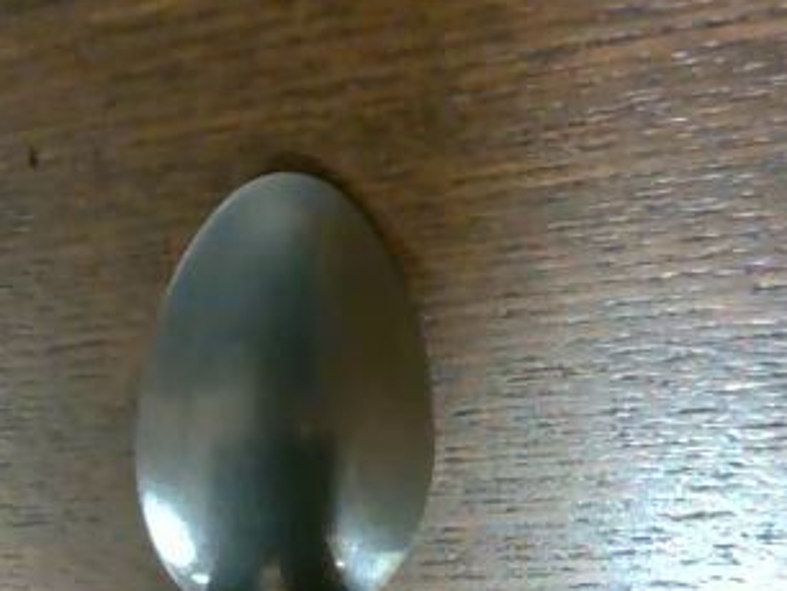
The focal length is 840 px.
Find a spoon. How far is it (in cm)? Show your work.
Location: (284, 409)
Opposite edges: (140, 490), (425, 490)
Size in the image = 425 - 140 = 285 px
Physical size ≈ 2.9 cm
Distance = focal length × physical size / size in the image = 840 × 2.9 / 285 = 8.5 cm
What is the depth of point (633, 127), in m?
0.069
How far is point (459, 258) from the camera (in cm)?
7.5
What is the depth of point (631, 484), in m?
0.082
